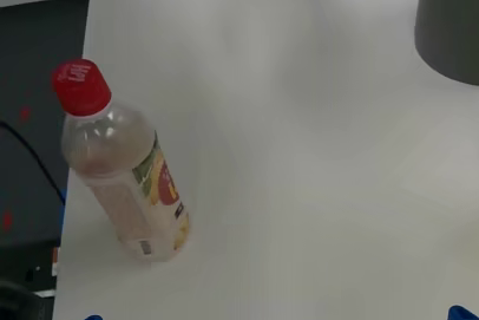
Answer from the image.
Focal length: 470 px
Does the bottle located at column 123, row 161 measure less than 5 cm from side to side? (Y/N)

N.

